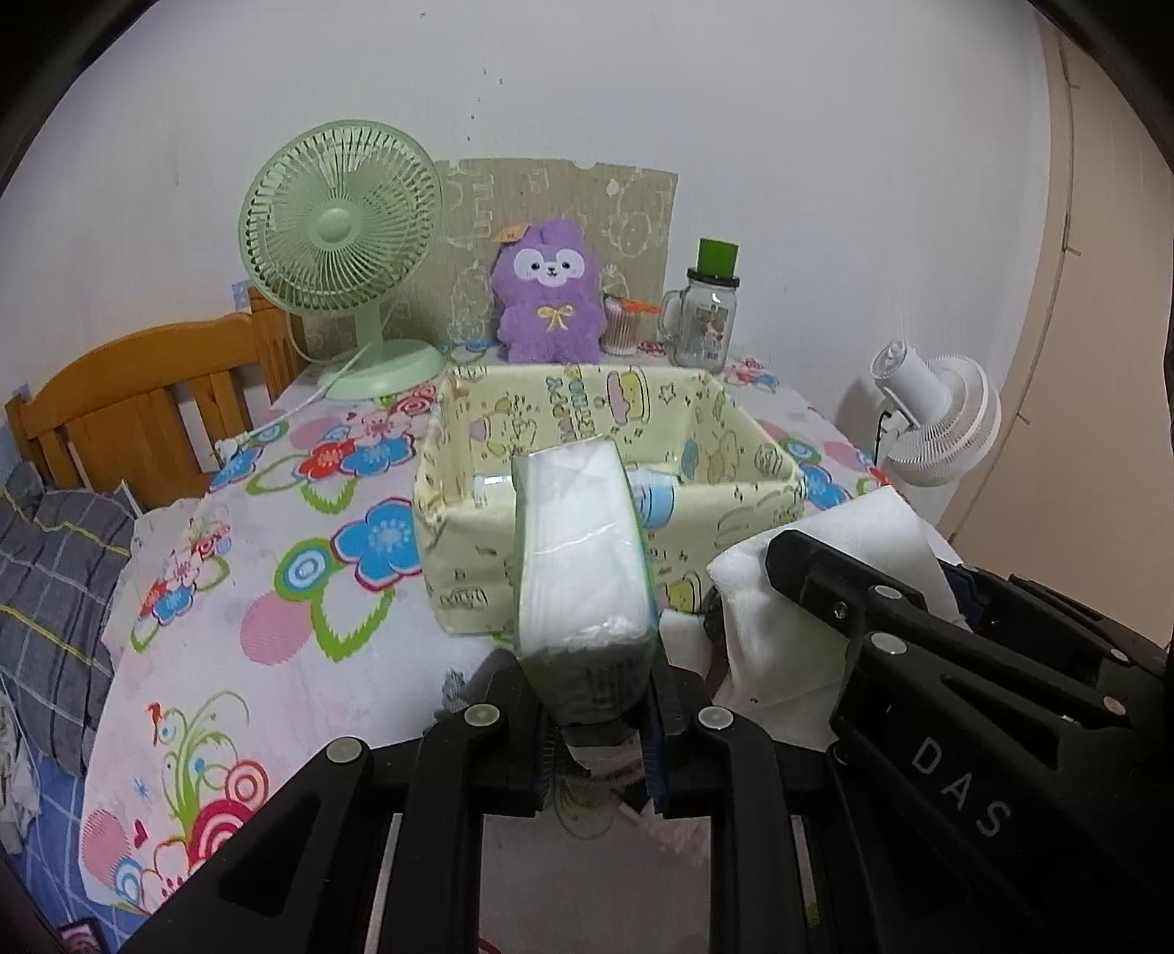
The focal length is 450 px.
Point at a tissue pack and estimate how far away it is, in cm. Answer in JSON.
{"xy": [584, 547], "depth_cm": 8.0}
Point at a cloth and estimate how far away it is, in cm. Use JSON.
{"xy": [764, 624], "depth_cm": 12.4}
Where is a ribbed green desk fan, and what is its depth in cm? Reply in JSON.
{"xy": [342, 243], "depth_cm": 32.2}
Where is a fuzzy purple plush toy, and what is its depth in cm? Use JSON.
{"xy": [547, 301], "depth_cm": 50.5}
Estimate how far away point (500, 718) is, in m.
0.076
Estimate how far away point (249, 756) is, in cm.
16.0
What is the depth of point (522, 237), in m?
0.507
